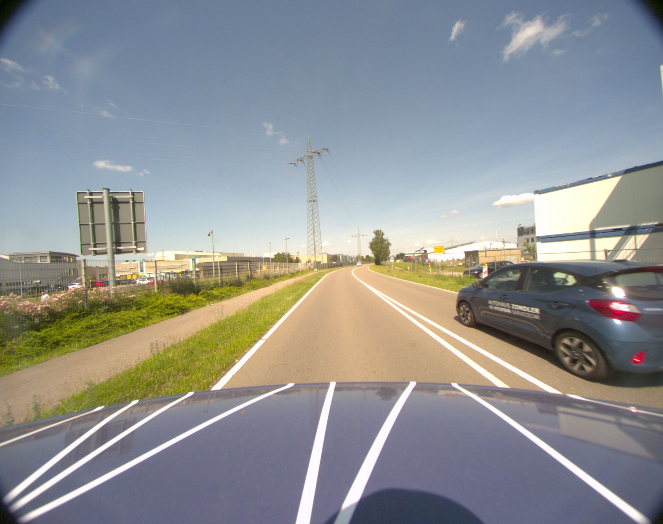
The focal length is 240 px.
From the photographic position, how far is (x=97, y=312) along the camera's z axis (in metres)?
6.82

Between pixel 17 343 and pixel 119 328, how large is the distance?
5.60ft

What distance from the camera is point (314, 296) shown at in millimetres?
12192

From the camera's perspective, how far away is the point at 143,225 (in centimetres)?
883

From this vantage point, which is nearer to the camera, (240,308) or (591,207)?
(240,308)

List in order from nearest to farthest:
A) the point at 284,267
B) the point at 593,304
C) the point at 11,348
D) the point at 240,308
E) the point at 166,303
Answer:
the point at 593,304
the point at 11,348
the point at 166,303
the point at 240,308
the point at 284,267

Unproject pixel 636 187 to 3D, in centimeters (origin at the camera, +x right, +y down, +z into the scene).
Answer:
(1363, -329, 1050)

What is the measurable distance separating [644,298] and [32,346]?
10035 mm

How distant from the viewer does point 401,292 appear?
12.1 metres

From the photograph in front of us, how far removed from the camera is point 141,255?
29.0ft

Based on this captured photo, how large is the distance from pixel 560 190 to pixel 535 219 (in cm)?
179

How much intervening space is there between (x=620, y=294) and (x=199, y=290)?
1334cm

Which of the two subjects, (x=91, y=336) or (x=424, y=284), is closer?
(x=91, y=336)

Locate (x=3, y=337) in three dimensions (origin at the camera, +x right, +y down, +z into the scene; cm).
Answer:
(-694, 160, 504)

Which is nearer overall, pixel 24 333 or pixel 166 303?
pixel 24 333

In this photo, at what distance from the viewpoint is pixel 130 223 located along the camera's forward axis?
8.72 m

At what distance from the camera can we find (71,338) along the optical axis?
538 cm

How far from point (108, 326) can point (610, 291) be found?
984 centimetres

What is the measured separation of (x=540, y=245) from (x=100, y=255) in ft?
69.2

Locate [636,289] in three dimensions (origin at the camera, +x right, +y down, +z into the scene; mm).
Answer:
(3414, 304, 2618)

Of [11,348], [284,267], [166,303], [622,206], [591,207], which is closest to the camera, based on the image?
[11,348]

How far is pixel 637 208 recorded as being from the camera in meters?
10.5

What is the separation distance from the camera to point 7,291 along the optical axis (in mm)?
4927
